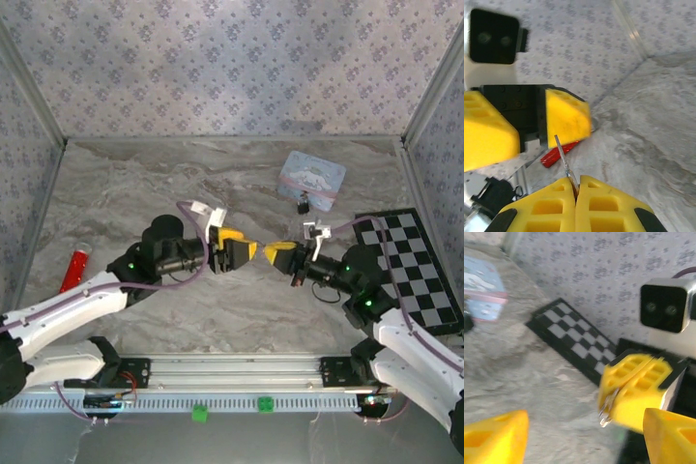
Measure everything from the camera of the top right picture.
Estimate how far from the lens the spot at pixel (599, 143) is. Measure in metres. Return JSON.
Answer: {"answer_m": 0.562}
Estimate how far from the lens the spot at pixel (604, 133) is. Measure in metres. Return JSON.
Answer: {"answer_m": 0.588}
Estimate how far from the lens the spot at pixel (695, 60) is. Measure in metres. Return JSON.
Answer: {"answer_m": 0.601}
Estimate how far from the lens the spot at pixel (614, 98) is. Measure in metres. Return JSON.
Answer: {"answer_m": 0.743}
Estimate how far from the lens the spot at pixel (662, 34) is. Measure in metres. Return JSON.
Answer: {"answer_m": 0.741}
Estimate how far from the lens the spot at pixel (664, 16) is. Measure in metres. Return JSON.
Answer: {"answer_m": 0.683}
